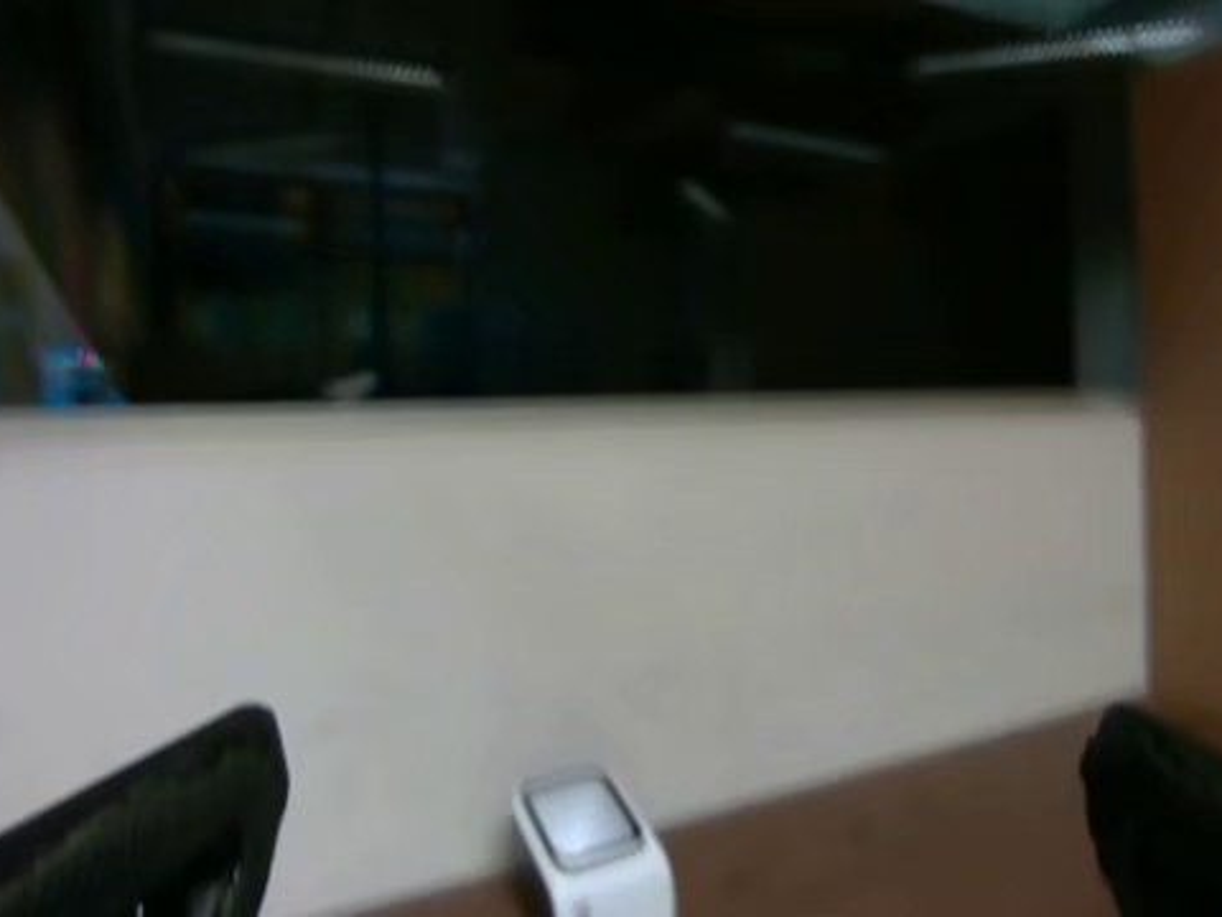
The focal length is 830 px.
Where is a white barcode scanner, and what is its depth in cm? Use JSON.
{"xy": [586, 831], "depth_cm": 59.8}
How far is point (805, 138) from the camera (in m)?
0.819
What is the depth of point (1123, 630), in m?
1.057
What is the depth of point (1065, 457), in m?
0.982
